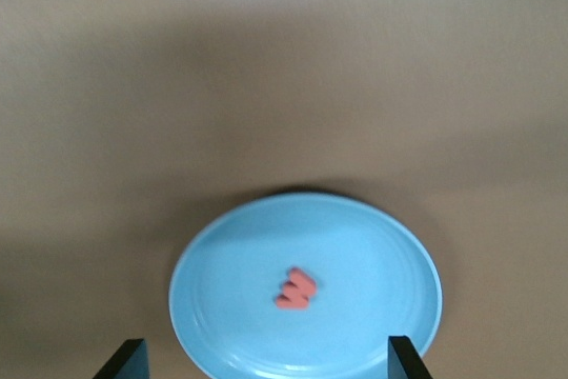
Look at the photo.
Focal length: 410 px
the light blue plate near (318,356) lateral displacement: 31 mm right
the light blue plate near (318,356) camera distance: 337 mm
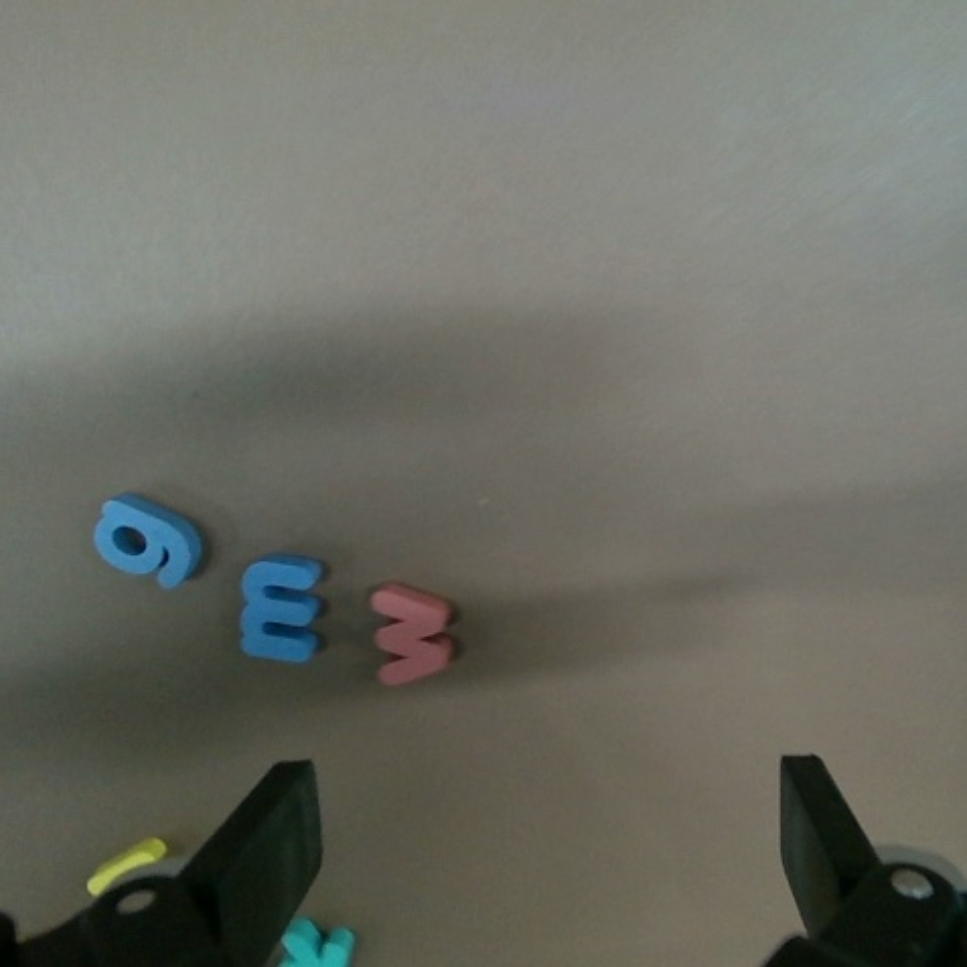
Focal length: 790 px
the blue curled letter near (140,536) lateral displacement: 149 mm left
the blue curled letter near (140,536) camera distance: 272 mm
